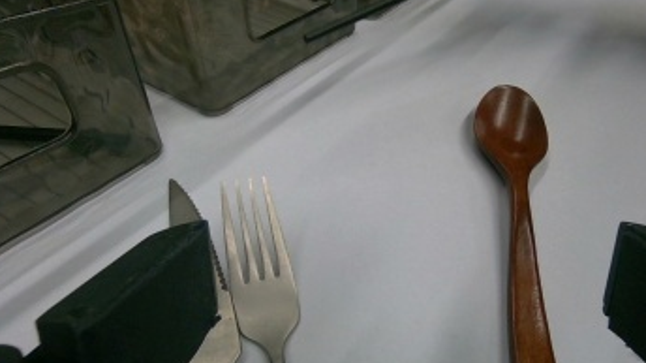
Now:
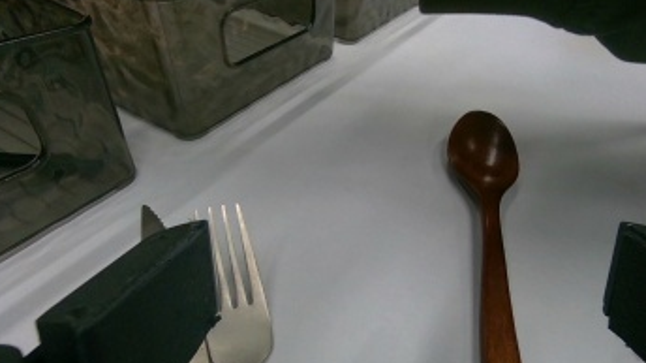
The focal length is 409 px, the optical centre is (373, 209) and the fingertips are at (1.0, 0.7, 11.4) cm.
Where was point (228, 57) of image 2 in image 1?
[251, 31]
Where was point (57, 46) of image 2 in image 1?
[85, 18]
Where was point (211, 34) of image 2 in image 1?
[234, 8]
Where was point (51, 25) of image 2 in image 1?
out of view
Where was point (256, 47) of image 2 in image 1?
[278, 22]
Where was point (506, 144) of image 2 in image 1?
[535, 120]
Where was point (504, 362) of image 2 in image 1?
[533, 337]
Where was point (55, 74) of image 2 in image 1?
[82, 46]
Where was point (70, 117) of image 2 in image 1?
[98, 92]
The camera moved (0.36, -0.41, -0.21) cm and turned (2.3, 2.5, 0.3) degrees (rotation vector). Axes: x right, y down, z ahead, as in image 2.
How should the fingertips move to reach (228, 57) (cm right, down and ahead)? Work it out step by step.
In image 1: (251, 31)
Lens distortion: small
With the camera's turn undone = (251, 31) rotated by (-2.3, -2.5, -0.3) degrees = (233, 49)
Parallax in y = 49 - 57 = -8 px, too small to triangulate
Estimated depth ≈ 22.5 cm
Right of the camera = (x - centre x) · depth / focal length = (228 - 373) · 22.5 / 409 = -8.0 cm
Down from the camera = (y - centre y) · depth / focal length = (57 - 209) · 22.5 / 409 = -8.4 cm
From the fingertips = (right, down, depth) - fingertips = (-8.0, -8.4, 22.5) - (1.0, 0.7, 11.4) = (-9.0, -9.1, 11.1) cm
Would closing now pinch that exact spot? no
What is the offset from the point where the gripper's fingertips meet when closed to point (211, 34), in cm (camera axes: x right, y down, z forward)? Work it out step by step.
In image 1: (234, 8)
Lens distortion: small
With the camera's turn undone = (234, 8) rotated by (-2.3, -2.5, -0.3) degrees = (216, 26)
Parallax in y = 26 - 34 = -8 px, too small to triangulate
Estimated depth ≈ 20.7 cm
Right of the camera = (x - centre x) · depth / focal length = (211 - 373) · 20.7 / 409 = -8.2 cm
Down from the camera = (y - centre y) · depth / focal length = (34 - 209) · 20.7 / 409 = -8.9 cm
From the fingertips = (right, down, depth) - fingertips = (-8.2, -8.9, 20.7) - (1.0, 0.7, 11.4) = (-9.2, -9.6, 9.3) cm
Would closing now pinch that exact spot? no
